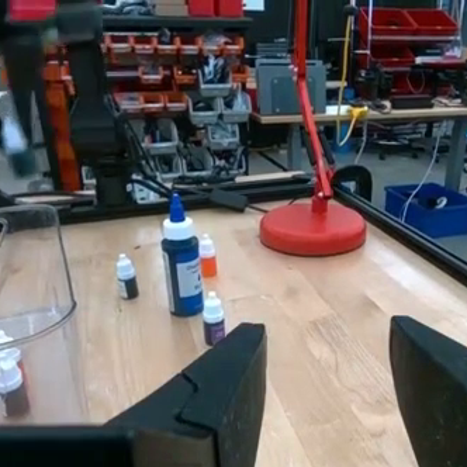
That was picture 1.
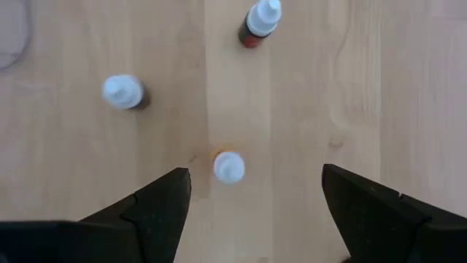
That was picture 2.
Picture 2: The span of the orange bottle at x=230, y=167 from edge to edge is 0.019 metres.
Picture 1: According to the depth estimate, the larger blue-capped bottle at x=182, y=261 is 0.431 metres from the camera.
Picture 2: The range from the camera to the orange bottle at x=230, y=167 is 0.129 metres.
